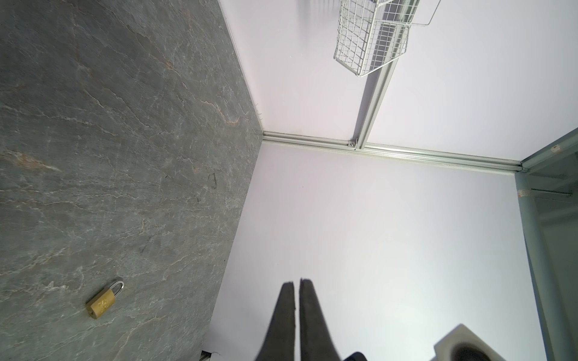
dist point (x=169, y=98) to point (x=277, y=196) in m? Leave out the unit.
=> 0.490
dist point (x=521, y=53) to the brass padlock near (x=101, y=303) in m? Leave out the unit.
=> 0.851
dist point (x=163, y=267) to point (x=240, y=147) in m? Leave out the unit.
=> 0.355
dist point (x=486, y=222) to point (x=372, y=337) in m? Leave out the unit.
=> 0.521
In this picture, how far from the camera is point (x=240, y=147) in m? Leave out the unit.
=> 0.620
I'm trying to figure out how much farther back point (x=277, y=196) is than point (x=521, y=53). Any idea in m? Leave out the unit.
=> 0.326
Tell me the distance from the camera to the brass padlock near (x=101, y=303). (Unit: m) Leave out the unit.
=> 0.256
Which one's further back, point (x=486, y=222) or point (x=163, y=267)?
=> point (x=486, y=222)
